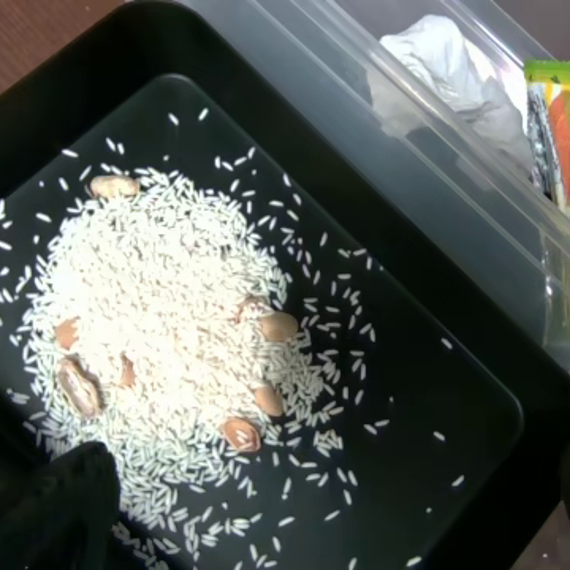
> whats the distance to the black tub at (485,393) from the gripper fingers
170 mm
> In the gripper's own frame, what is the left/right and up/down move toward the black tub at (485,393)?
right 72 mm, down 83 mm
